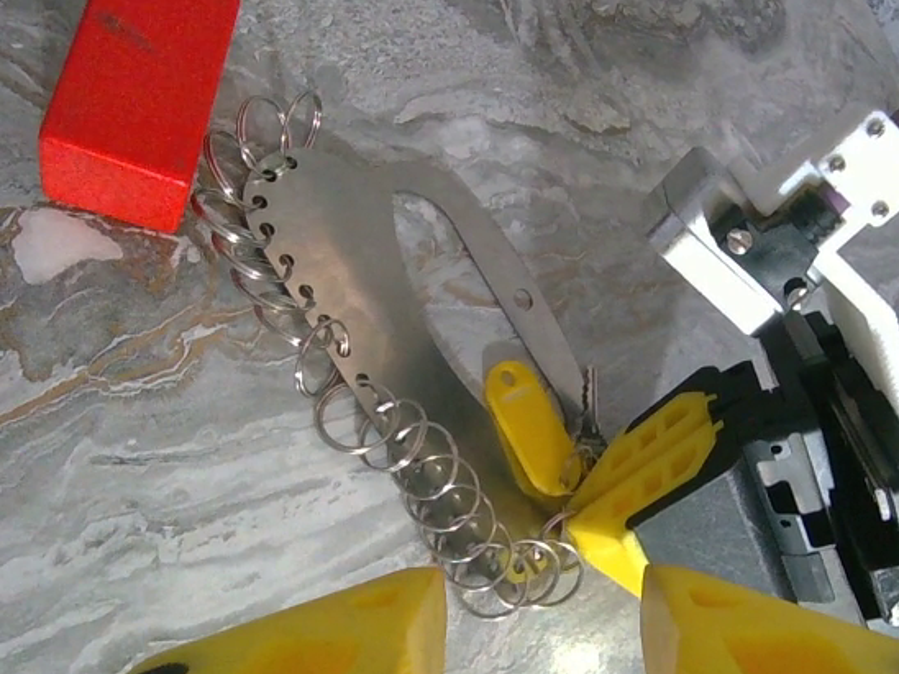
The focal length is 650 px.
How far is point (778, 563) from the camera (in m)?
0.177
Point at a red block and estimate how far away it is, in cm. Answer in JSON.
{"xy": [140, 91], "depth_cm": 14.6}
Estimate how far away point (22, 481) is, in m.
0.141
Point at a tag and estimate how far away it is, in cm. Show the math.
Pixel: (525, 418)
Opposite edges: (504, 359), (559, 496)
Span in the image = √((559 - 504)² + (496 - 359)²) = 148 px
Physical span ≈ 4.9 cm
Depth = focal length × physical span / span in the image = 650 × 4.9 / 148 = 21.5 cm
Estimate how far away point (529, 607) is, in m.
0.204
